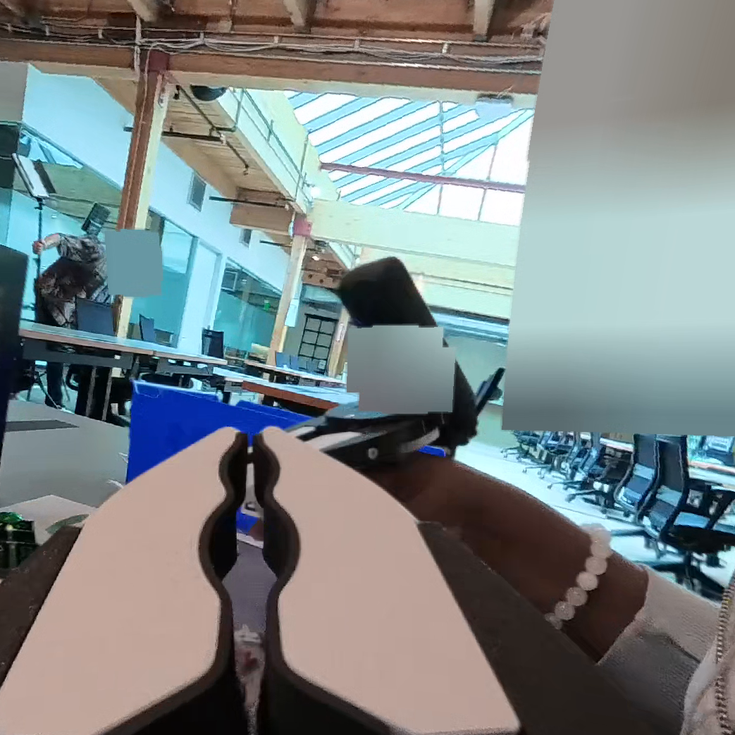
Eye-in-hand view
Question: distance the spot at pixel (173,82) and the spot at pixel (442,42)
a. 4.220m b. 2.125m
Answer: b

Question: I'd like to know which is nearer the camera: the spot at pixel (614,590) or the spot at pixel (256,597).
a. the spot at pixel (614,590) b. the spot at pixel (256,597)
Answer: b

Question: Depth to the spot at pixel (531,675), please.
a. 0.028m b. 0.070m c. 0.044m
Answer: b

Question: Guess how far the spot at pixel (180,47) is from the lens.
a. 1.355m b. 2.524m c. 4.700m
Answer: c

